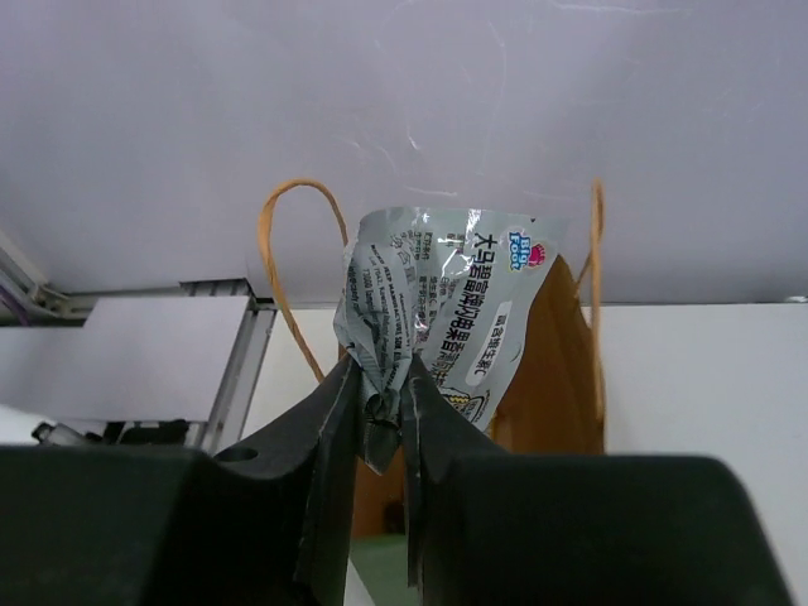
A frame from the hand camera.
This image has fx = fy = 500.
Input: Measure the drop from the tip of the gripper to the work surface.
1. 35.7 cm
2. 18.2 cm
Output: 1
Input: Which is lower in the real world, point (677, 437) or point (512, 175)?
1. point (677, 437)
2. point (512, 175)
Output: 1
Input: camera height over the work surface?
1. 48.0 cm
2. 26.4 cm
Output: 1
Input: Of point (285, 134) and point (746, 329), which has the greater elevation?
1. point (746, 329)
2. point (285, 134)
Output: 2
